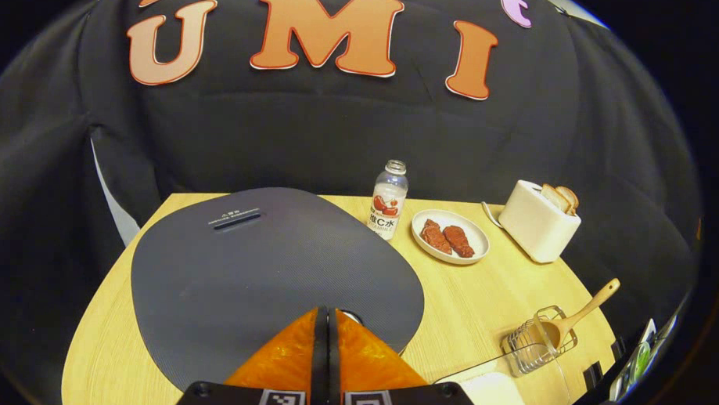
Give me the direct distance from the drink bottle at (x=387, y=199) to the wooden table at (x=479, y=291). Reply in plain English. Around 267 millimeters.
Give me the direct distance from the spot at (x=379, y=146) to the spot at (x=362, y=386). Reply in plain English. Around 634 millimeters.
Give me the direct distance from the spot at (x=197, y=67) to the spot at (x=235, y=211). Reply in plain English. Around 547 millimeters.
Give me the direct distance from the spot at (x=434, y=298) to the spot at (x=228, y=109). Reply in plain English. Around 672 millimeters.
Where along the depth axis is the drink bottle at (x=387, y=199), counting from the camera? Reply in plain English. About 469 millimeters.
